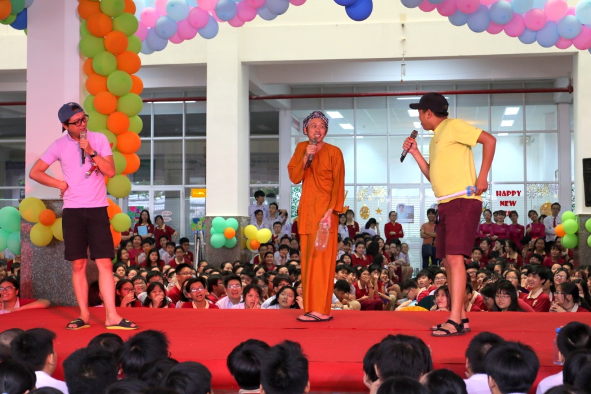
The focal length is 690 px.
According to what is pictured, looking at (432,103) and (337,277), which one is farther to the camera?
(337,277)

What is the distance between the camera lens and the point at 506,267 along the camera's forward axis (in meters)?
8.98

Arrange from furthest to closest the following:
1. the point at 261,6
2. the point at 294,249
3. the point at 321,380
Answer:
the point at 294,249 > the point at 261,6 > the point at 321,380

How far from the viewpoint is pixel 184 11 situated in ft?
25.6

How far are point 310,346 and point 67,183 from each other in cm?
198

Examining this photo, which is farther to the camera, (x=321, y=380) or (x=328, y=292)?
(x=328, y=292)

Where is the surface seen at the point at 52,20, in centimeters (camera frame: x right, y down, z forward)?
(-201, -147, 575)

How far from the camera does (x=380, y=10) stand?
41.0 ft

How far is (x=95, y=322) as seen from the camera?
15.7ft

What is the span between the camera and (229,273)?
345 inches

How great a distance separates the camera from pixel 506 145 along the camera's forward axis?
16.1 m

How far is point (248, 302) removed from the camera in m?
6.39

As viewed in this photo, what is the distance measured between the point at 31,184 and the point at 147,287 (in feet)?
5.79

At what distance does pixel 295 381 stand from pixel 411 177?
553 inches

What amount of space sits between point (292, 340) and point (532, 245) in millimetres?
9744

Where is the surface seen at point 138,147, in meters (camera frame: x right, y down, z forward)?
(-1.39, -0.43, 6.10)

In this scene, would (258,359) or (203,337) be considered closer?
(258,359)

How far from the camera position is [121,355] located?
3037mm

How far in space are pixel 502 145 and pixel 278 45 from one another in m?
6.43

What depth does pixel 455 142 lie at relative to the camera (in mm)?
4148

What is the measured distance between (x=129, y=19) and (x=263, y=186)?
35.8ft

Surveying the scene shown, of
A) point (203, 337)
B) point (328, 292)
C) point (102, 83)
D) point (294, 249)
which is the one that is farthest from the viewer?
point (294, 249)

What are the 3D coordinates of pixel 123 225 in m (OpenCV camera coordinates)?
(-1.46, 0.24, 5.87)
